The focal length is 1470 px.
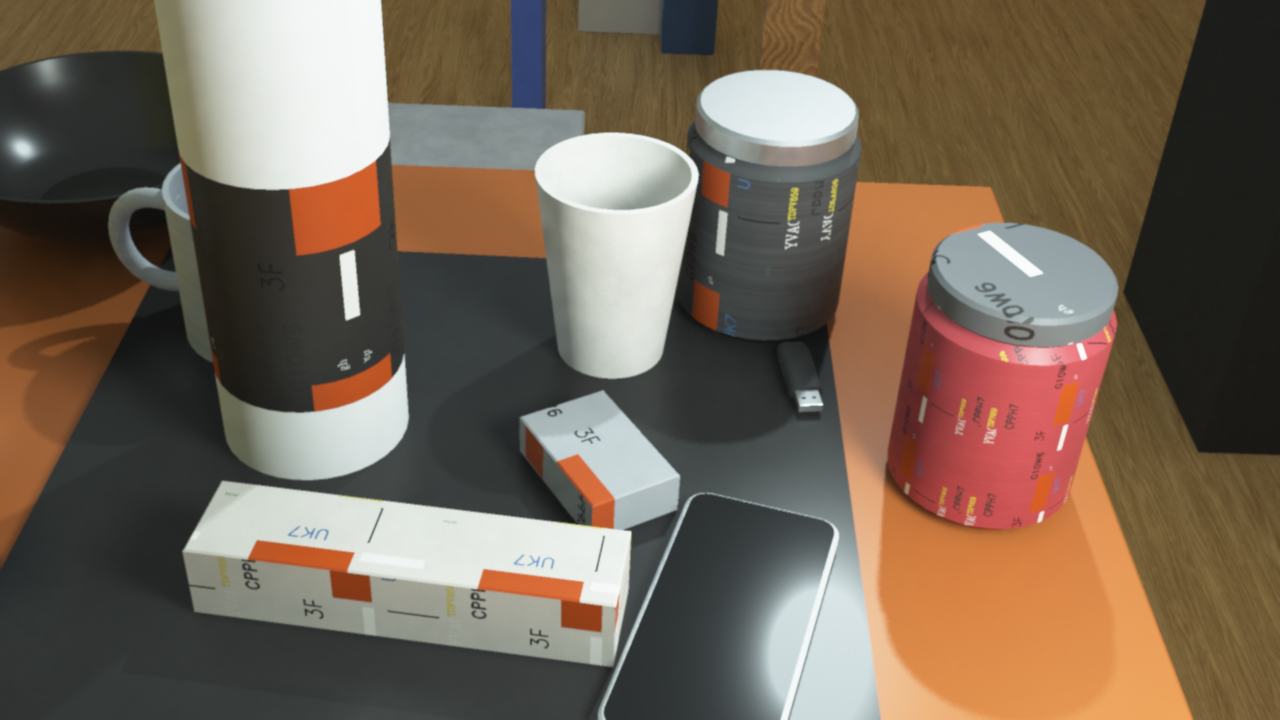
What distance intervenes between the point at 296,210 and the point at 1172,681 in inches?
16.13

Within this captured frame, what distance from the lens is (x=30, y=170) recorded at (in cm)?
88.2

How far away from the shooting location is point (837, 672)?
60.4cm

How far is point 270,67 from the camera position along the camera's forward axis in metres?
0.562

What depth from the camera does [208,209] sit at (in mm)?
608

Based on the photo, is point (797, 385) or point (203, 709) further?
point (797, 385)

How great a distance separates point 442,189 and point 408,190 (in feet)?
0.068

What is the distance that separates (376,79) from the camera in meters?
0.599

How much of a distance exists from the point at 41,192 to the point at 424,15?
8.363 ft

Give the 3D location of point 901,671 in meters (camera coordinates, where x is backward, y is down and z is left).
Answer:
(-0.609, 0.129, -0.108)

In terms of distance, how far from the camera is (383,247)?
642 mm

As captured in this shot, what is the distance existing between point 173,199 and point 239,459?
14.2 centimetres

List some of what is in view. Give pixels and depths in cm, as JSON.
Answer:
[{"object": "plug", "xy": [800, 376], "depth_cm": 75.0}, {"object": "jar", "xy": [769, 204], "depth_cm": 73.0}]

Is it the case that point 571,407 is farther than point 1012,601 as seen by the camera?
Yes

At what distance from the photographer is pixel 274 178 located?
1.934 feet

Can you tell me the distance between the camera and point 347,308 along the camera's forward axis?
0.638m

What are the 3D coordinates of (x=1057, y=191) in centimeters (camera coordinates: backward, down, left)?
(-279.6, -32.0, -79.3)

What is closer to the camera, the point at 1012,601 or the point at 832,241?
the point at 1012,601
